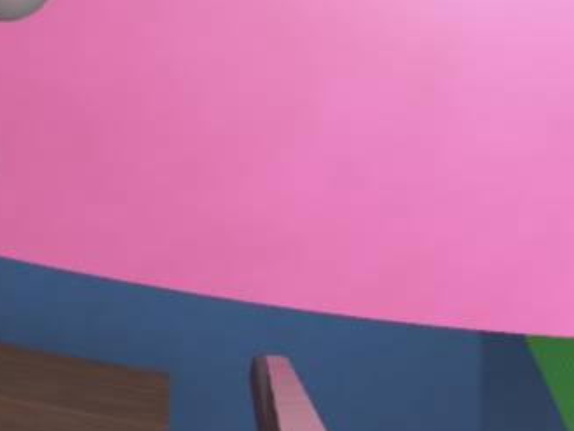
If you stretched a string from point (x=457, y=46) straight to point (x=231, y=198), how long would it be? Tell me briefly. About 10.6 cm, straight-line.
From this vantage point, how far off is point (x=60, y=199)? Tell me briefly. Its depth is about 21.6 cm.
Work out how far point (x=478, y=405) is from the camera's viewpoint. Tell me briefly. That's 221.1 cm.
